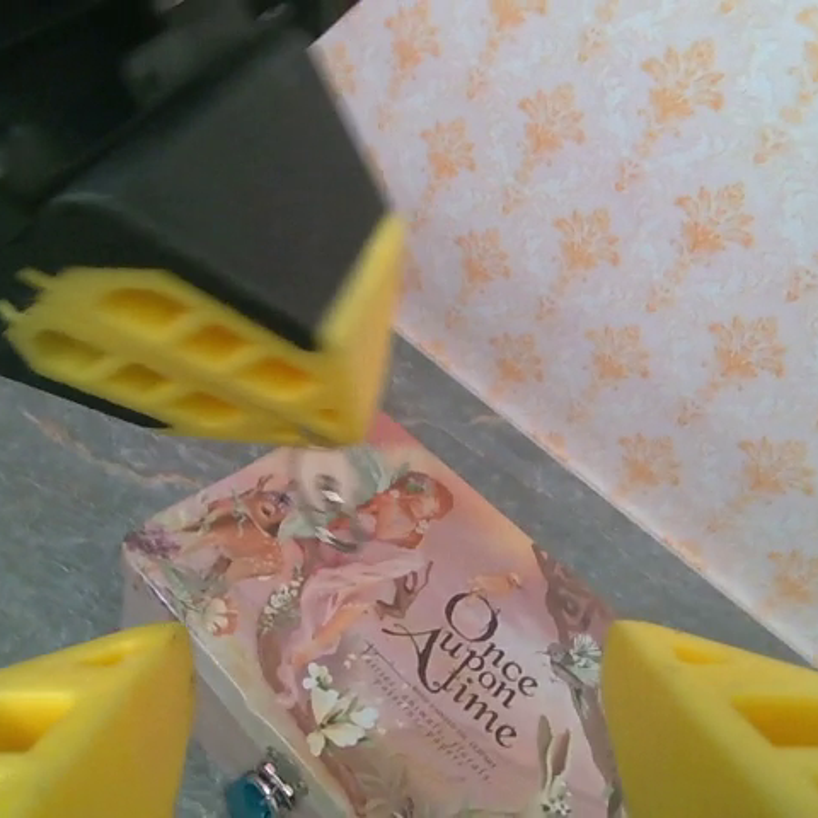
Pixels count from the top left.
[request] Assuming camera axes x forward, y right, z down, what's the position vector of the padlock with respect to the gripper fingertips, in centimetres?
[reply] (18.0, -5.9, 12.6)
